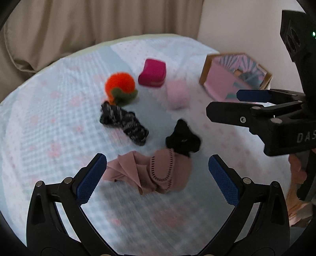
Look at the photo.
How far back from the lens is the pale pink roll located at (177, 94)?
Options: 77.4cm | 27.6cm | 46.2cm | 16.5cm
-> 27.6cm
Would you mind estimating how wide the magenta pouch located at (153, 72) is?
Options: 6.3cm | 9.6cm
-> 6.3cm
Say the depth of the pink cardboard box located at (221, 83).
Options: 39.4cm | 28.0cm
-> 28.0cm
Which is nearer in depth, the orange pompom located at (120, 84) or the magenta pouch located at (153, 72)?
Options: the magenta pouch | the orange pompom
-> the orange pompom
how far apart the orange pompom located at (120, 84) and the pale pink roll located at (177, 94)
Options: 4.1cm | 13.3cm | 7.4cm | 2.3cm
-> 13.3cm
